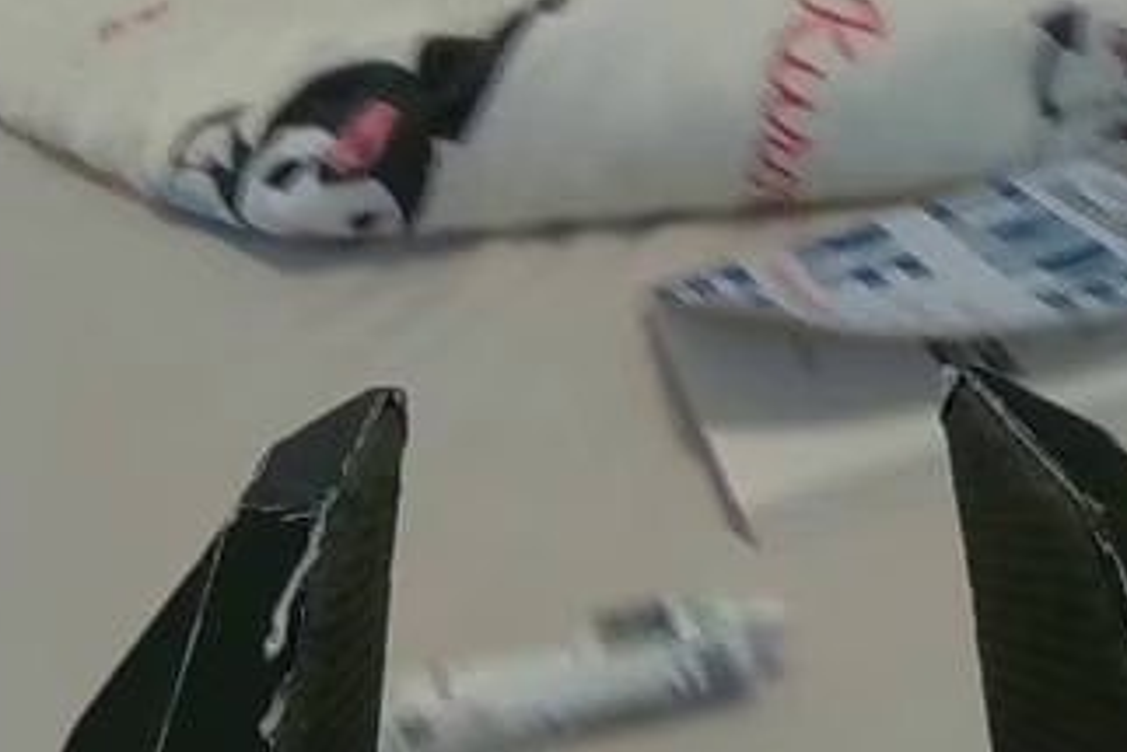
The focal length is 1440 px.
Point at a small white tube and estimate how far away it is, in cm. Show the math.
Pixel: (579, 676)
Edges: (570, 641), (593, 733)
Span in pixels = √((593 − 570)² + (733 − 641)²) = 95 px
Physical span ≈ 2.7 cm
Distance = focal length × physical span ÷ span in pixels = 1440 × 2.7 ÷ 95 = 40.9 cm
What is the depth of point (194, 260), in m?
0.69
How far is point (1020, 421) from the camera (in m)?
0.10
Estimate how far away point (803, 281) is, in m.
0.56
